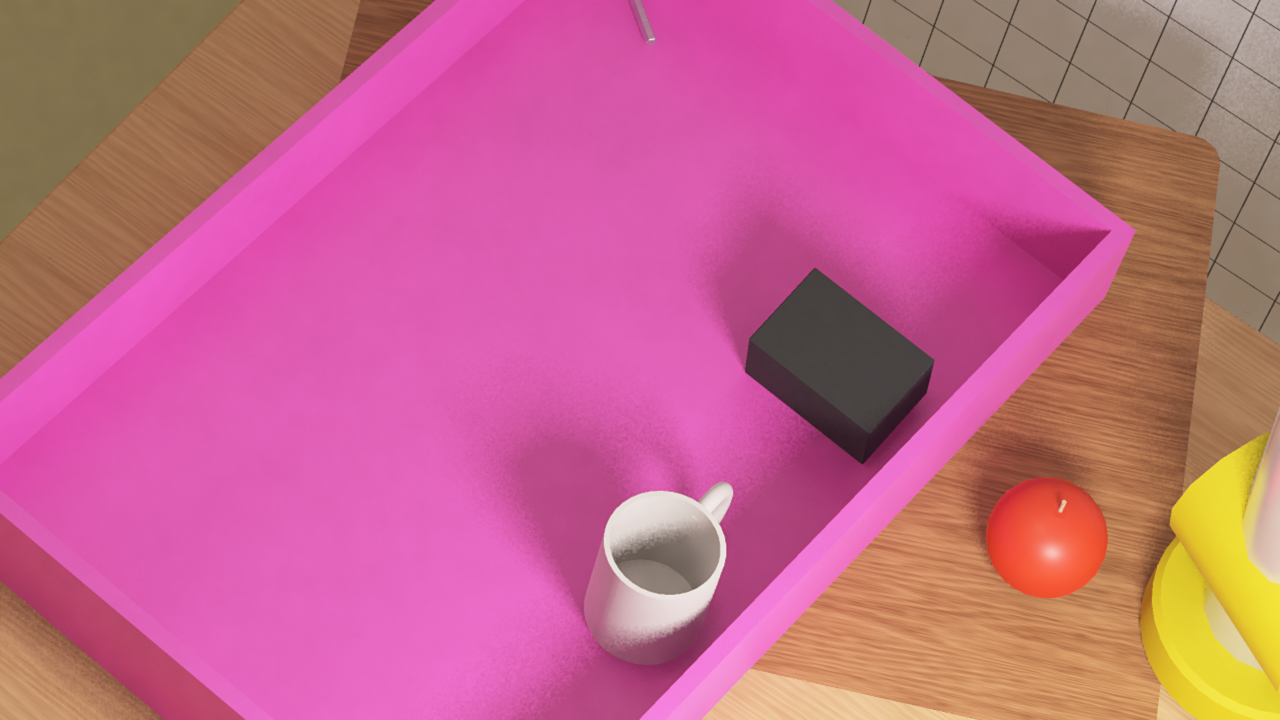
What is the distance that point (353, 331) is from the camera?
2443 mm

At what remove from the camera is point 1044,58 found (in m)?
2.88

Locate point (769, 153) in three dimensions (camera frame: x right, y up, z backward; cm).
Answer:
(7.9, 12.6, -255.4)

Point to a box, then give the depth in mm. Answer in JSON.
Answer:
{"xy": [838, 365], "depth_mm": 2420}

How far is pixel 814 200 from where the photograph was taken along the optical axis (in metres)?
2.54

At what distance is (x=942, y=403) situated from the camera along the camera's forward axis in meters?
2.48

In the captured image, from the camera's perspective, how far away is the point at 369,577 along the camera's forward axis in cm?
236.1

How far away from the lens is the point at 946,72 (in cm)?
295.5

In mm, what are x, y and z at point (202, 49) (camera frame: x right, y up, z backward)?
(-264, 187, -2534)

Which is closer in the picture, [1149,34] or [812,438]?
[812,438]

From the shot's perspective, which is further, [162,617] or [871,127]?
[871,127]

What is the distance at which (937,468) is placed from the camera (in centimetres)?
245.0

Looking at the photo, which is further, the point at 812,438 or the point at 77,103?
the point at 77,103

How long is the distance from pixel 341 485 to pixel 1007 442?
15.63 inches

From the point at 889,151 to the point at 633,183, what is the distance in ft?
0.54

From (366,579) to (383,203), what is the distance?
0.25 metres

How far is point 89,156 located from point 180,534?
10.25 inches

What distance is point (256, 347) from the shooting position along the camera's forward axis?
2.43 metres
